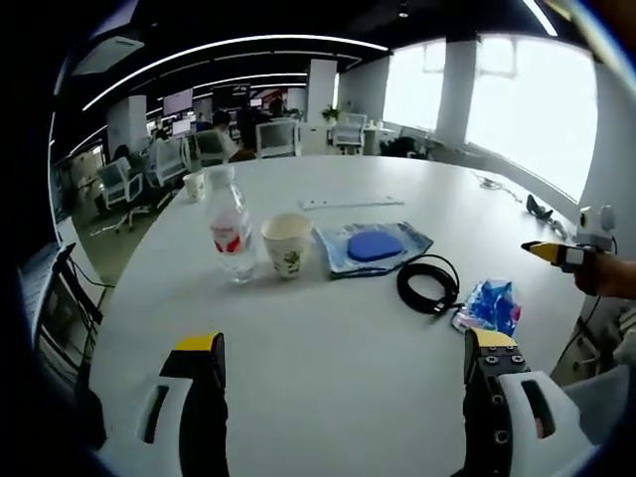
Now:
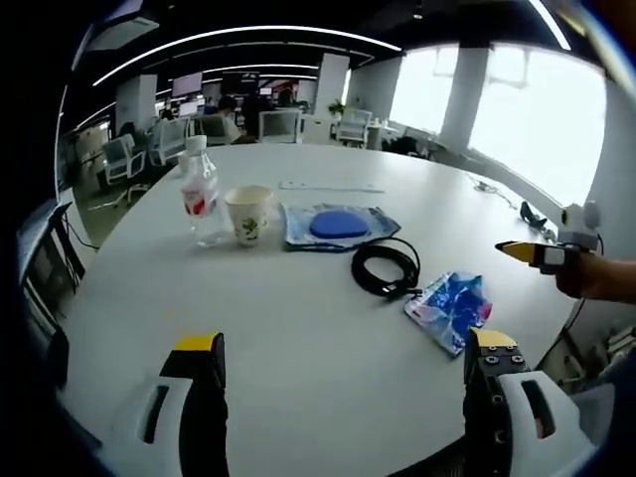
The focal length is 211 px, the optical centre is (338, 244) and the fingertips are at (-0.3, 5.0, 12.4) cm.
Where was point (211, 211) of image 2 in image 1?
[247, 247]
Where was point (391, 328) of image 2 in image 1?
[441, 344]
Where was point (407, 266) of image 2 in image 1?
[447, 281]
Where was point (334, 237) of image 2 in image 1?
[373, 259]
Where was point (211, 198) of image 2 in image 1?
[246, 233]
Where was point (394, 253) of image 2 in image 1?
[432, 269]
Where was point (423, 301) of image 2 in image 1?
[467, 313]
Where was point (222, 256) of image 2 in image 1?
[262, 292]
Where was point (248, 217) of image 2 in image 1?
[291, 250]
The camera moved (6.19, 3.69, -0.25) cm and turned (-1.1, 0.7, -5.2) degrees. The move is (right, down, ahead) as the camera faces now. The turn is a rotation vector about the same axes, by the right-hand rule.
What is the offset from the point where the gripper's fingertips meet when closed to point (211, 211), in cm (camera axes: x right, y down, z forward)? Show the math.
In image 1: (247, 247)
Lens distortion: too large to triangulate
Depth by eye: about 27.3 cm
Right of the camera: about -19.1 cm
Down from the camera: about -5.1 cm
From the fingertips = (right, down, depth) - fingertips = (-19.1, -5.1, 27.3) - (-0.3, 5.0, 12.4) = (-18.8, -10.1, 14.9) cm
Between the fingers? no
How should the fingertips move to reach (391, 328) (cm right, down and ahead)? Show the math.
In image 1: (441, 344)
Lens distortion: too large to triangulate
Depth by eye: about 24.2 cm
Right of the camera: about 6.6 cm
Down from the camera: about 10.4 cm
From the fingertips = (right, down, depth) - fingertips = (6.6, 10.4, 24.2) - (-0.3, 5.0, 12.4) = (6.9, 5.4, 11.8) cm
Between the fingers? no
